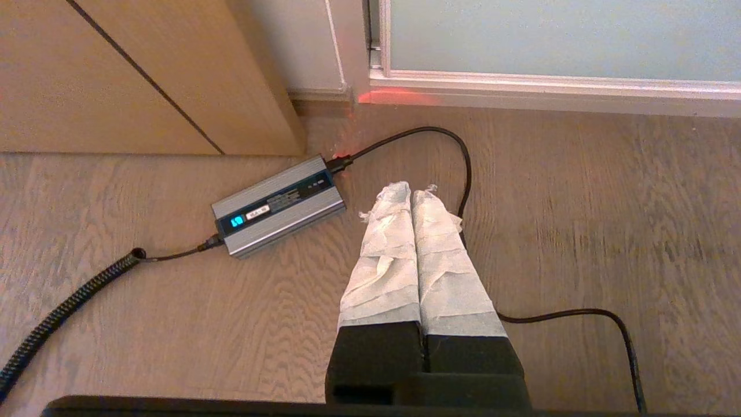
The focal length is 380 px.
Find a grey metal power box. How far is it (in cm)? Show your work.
Location: (279, 205)
Opposite edges: (219, 234), (333, 180)
Apparent size = sqrt((333 - 219)^2 + (234 - 180)^2) = 126 px
Actual size: about 22.8 cm
Depth = focal length * actual size / apparent size = 380 * 22.8 / 126 = 68.8 cm
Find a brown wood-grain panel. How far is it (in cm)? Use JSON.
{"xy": [116, 75], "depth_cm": 50.7}
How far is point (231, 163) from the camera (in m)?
0.767
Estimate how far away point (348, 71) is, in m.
0.685
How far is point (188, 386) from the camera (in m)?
0.658
